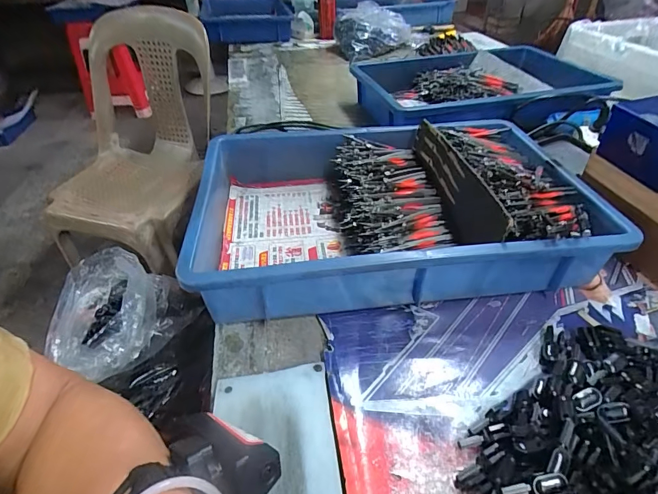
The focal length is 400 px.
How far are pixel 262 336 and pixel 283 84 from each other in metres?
0.767

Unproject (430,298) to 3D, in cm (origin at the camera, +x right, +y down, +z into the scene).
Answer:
(10.4, 5.3, 40.5)

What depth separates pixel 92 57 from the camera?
3.948 feet

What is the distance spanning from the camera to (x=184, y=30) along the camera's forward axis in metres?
1.083

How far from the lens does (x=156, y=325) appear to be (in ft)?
1.691

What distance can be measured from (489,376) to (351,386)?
0.123 meters

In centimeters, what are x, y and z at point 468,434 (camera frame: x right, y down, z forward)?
(10.8, 14.5, 30.7)

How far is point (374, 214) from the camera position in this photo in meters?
0.433

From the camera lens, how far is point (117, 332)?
44.4cm

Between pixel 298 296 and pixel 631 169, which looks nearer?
pixel 298 296

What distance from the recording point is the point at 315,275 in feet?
1.139

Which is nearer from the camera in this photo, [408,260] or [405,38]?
[408,260]

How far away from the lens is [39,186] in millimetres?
1891

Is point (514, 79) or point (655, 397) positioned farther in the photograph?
point (514, 79)

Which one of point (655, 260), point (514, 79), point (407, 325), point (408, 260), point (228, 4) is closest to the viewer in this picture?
point (408, 260)

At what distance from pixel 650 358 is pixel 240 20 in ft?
5.693

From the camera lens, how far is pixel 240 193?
0.575 meters

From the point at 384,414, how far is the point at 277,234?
264 mm

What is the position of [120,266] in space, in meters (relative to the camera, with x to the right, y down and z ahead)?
(-0.321, 0.030, 0.615)

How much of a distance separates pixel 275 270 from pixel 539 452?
237 mm

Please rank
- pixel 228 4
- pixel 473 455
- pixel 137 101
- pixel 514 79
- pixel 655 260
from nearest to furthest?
1. pixel 473 455
2. pixel 655 260
3. pixel 514 79
4. pixel 228 4
5. pixel 137 101

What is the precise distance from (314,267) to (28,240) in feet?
5.521

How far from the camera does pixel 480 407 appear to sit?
1.071 feet
